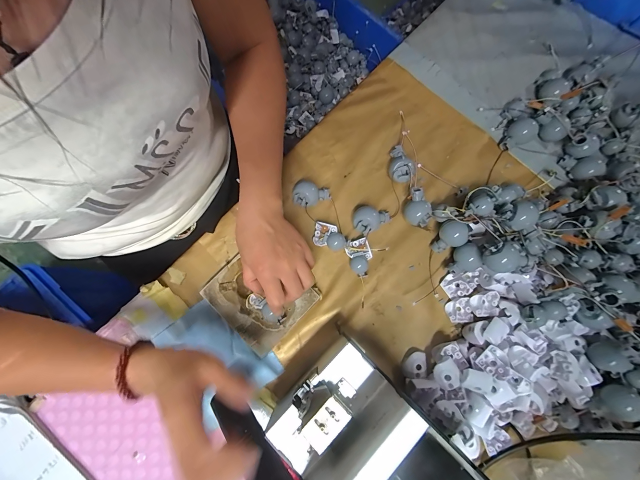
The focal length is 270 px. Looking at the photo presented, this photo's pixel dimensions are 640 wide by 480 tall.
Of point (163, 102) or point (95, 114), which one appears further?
point (163, 102)

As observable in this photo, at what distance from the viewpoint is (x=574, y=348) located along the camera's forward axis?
14.61 inches

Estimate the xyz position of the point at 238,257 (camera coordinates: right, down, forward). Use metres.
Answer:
(-0.107, 0.023, 0.360)

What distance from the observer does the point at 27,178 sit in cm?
16.0

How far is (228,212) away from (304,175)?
12.5 centimetres

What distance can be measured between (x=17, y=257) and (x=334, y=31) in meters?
1.462

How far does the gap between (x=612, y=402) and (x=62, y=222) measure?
57.7cm

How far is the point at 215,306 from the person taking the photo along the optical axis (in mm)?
346

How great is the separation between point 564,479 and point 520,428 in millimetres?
56

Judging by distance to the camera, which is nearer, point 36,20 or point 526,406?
point 36,20

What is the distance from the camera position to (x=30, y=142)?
0.518ft

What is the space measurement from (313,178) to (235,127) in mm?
136

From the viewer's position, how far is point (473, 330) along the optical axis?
35.0cm

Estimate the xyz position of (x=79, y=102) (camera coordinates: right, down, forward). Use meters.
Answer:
(-0.144, -0.082, 0.164)

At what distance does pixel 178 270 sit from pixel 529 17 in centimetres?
77.2

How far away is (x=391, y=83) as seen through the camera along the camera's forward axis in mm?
464

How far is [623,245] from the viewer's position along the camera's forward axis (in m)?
0.351

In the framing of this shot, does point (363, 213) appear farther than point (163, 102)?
Yes

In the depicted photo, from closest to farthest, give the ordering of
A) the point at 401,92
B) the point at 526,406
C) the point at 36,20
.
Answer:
the point at 36,20, the point at 526,406, the point at 401,92

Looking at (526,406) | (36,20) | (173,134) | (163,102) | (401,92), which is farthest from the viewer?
(401,92)

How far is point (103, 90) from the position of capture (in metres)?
0.169

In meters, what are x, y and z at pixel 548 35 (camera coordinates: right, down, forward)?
(0.421, -0.376, 0.505)

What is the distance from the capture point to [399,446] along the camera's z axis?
0.216 m
